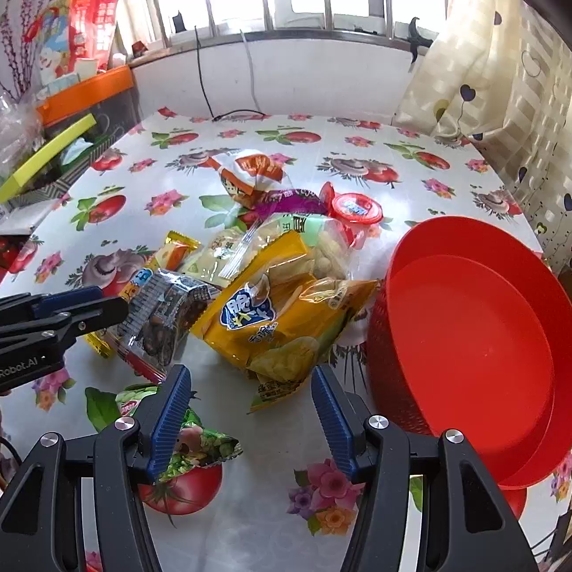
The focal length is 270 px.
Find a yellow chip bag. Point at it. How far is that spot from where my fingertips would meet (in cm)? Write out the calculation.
Where the fingertips would meet: at (252, 373), depth ≈ 12.9 cm
Yellow chip bag: at (273, 322), depth ≈ 13.5 cm
Forward = object depth - fingertip depth = 13.5 - 12.9 = 0.6 cm
Right of the fingertips ≈ 1.1 cm
Down from the fingertips ≈ -2.4 cm
Total distance = √(forward² + right² + down²) = √(0.6² + 1.1² + (-2.4)²) = 2.7 cm
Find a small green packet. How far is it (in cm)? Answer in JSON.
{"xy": [200, 445], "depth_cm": 11.5}
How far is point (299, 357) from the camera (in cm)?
12.9
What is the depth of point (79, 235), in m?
0.287
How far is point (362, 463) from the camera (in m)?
0.063
